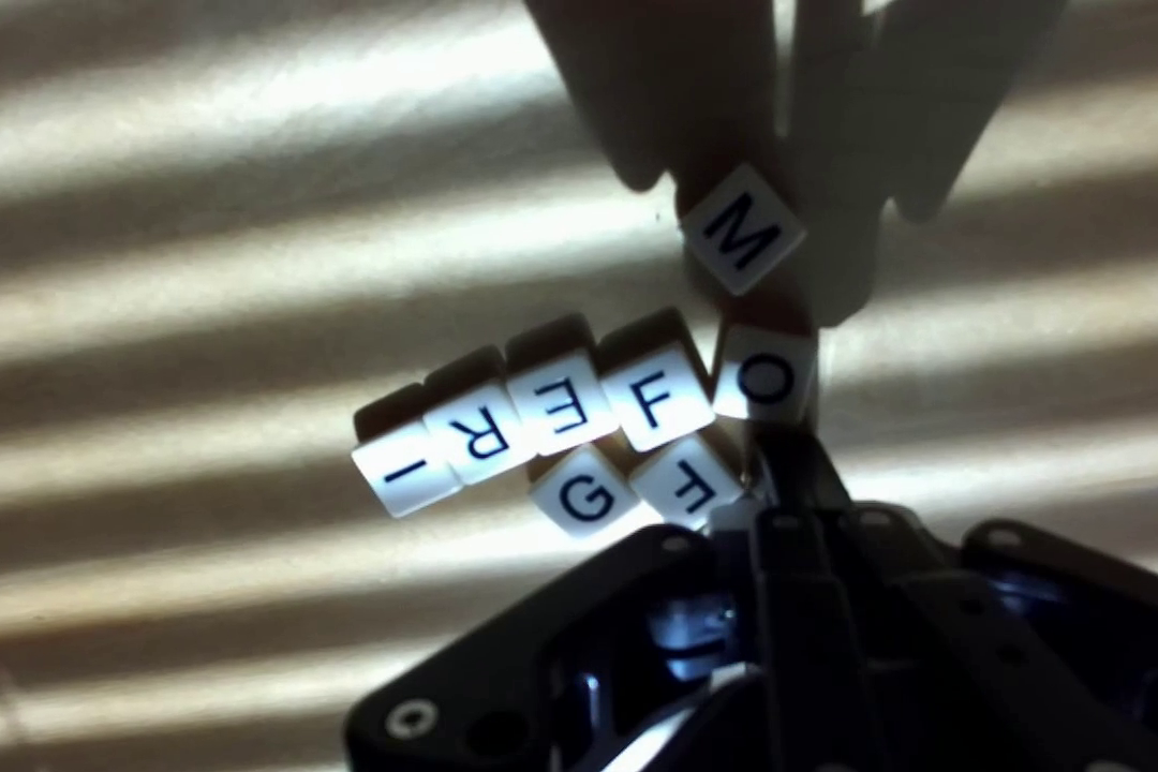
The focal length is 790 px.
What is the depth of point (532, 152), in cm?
15.0
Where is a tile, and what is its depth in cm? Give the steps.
Pixel: (741, 228)
Edge pixels: (704, 264), (778, 197)
Size in the image = sqrt((778 - 704)^2 + (264 - 197)^2) = 100 px
True size: about 1.8 cm
Distance from the camera = focal length * true size / size in the image = 790 * 1.8 / 100 = 14.2 cm
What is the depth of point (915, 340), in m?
0.159
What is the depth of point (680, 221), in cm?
15.2
